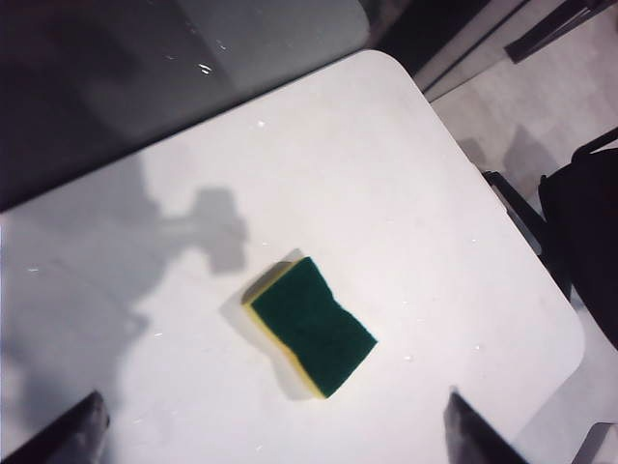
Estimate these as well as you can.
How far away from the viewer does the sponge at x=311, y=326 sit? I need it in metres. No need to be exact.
0.38 m
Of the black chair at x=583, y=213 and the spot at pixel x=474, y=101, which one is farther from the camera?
the spot at pixel x=474, y=101
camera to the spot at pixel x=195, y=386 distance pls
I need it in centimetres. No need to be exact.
35 cm
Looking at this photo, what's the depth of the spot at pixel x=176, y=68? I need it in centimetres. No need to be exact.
40 cm
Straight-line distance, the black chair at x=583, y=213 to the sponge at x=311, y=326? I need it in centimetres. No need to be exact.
94 cm
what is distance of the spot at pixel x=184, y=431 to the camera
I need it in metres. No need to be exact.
0.34 m
